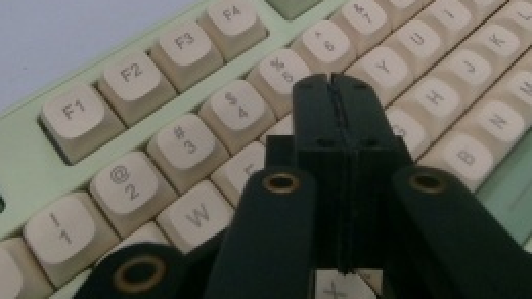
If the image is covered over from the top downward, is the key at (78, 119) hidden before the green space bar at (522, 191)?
yes
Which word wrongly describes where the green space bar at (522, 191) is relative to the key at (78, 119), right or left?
left
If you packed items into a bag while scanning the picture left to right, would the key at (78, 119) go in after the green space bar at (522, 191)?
no
